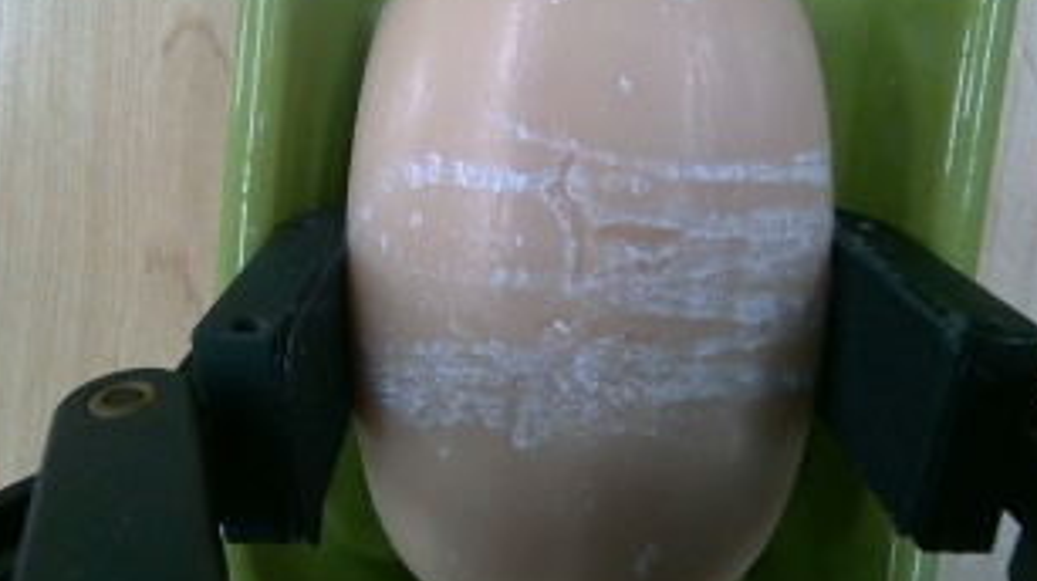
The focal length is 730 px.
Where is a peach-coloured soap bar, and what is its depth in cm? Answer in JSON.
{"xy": [589, 180], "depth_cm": 7.3}
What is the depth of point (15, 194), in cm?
13.3
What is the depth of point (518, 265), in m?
0.074
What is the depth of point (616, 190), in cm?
7.3
